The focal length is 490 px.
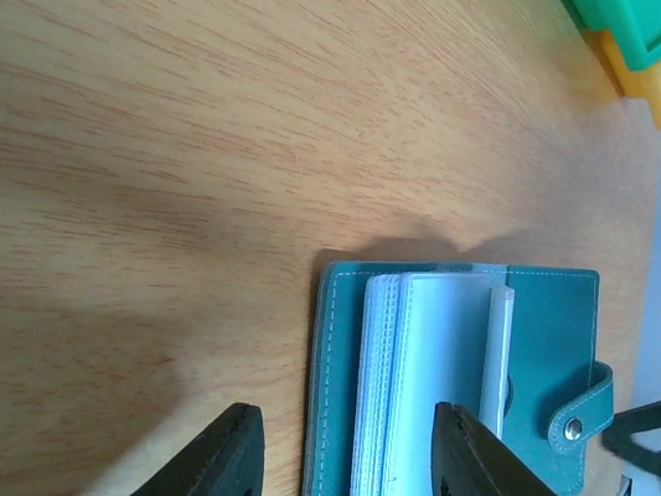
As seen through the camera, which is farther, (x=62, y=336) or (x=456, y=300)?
(x=456, y=300)

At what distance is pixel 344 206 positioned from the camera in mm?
135

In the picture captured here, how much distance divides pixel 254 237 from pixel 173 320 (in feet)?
0.09

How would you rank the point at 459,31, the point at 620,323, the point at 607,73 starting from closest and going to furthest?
the point at 459,31 → the point at 607,73 → the point at 620,323

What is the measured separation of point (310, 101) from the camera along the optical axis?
0.12 m

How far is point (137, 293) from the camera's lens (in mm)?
92

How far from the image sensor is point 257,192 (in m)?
0.11

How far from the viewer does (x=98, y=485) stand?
89 mm

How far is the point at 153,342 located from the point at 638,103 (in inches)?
18.32

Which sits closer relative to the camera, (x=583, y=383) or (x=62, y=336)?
(x=62, y=336)

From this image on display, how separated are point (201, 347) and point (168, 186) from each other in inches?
1.36

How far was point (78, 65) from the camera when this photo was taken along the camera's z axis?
8.2 cm

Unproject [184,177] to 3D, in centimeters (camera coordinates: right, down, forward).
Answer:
(-2.9, -1.4, 9.8)

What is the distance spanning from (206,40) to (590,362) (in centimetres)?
20.4

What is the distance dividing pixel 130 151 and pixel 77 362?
0.04 m

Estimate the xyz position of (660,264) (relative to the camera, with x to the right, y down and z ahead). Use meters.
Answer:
(0.381, 0.019, 0.544)

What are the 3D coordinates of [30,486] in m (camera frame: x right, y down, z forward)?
(-0.050, 0.040, 0.081)

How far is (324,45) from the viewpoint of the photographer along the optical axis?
12.4cm

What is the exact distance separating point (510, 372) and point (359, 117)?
11.8 centimetres

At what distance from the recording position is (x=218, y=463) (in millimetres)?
70

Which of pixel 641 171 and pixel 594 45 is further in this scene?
pixel 641 171

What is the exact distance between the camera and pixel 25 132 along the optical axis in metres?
0.08

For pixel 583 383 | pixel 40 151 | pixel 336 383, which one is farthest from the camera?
pixel 583 383
